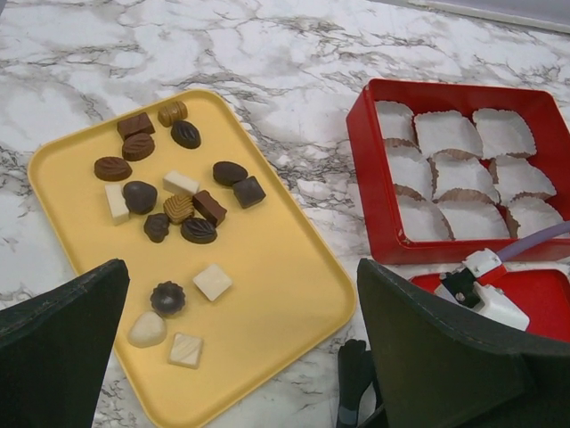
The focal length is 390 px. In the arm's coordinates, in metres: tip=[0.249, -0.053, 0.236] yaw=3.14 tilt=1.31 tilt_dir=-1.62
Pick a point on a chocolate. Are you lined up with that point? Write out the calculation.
Chocolate: at (174, 191)
Where the gripper would land if it went straight down: (209, 343)
Error right in the picture ~ -0.043 m
Error up in the picture ~ 0.147 m
Picture right, in the arm's axes = (cos(yaw), sin(yaw)) = (cos(3.14), sin(3.14)) = (-1.000, 0.002)
Picture up, in the arm's axes = (-sin(yaw), cos(yaw)) = (-0.002, -1.000)
Move = error right * picture right + error up * picture up = -0.043 * (-1.000, 0.002) + 0.147 * (-0.002, -1.000) = (0.043, -0.147) m
Target = tip + move = (0.249, -0.053) + (0.043, -0.147) = (0.292, -0.200) m
Distance to move = sqrt(0.043**2 + (-0.147)**2) = 0.153 m
Lined up (within 0.02 m)? 0.153 >= 0.02, so no
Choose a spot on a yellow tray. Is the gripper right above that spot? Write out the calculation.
Yellow tray: at (280, 268)
Where the gripper would land if it went straight down: (209, 343)
Error right in the picture ~ 0.067 m
Error up in the picture ~ 0.073 m
Picture right, in the arm's axes = (cos(yaw), sin(yaw)) = (cos(3.14), sin(3.14)) = (-1.000, 0.002)
Picture up, in the arm's axes = (-sin(yaw), cos(yaw)) = (-0.002, -1.000)
Move = error right * picture right + error up * picture up = 0.067 * (-1.000, 0.002) + 0.073 * (-0.002, -1.000) = (-0.067, -0.073) m
Target = tip + move = (0.249, -0.053) + (-0.067, -0.073) = (0.182, -0.126) m
Distance to move = sqrt((-0.067)**2 + (-0.073)**2) = 0.099 m
Lined up (within 0.02 m)? 0.099 >= 0.02, so no
